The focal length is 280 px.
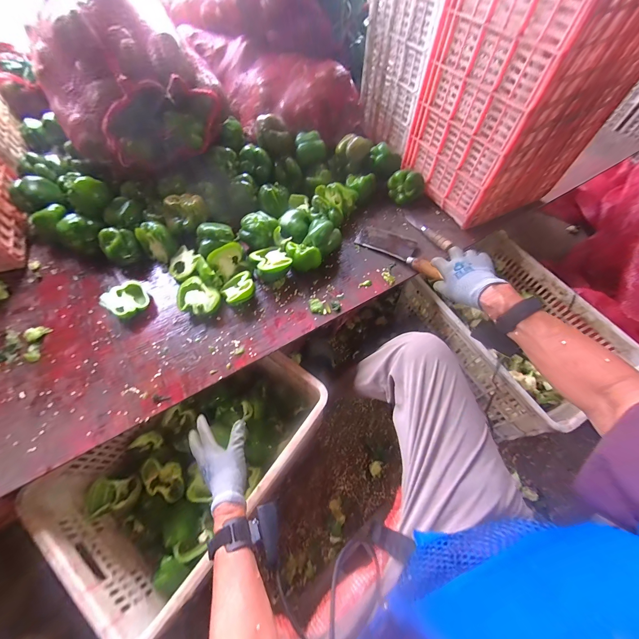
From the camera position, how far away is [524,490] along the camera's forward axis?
30.87 inches

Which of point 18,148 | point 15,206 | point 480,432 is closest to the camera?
point 480,432

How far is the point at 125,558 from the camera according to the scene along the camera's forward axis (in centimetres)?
58.2

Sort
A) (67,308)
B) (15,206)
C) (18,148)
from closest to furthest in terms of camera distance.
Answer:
(67,308) < (15,206) < (18,148)

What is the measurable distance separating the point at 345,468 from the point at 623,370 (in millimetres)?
655

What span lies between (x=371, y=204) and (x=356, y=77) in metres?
0.619

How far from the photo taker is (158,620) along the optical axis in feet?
1.443

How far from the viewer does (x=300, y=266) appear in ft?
2.157

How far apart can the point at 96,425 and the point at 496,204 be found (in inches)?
40.48

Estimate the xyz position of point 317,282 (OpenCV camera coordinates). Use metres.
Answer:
(-0.004, -0.089, 0.682)

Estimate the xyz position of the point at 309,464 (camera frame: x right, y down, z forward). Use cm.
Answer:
(-2.9, 41.2, 79.4)

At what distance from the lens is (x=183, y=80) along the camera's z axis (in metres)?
0.623

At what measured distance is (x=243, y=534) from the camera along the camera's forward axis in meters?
0.380

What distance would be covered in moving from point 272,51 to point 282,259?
69.7cm

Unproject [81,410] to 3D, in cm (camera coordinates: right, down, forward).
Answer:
(-44.0, 16.9, 51.8)

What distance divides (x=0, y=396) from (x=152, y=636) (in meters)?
0.501

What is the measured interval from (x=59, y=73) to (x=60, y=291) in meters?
0.481

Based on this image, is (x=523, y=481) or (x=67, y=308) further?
(x=523, y=481)

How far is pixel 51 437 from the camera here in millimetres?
497

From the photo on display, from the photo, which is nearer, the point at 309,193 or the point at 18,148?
the point at 309,193

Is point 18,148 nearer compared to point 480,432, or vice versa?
point 480,432

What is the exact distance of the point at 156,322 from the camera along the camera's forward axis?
0.616 meters

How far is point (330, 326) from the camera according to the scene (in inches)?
39.92
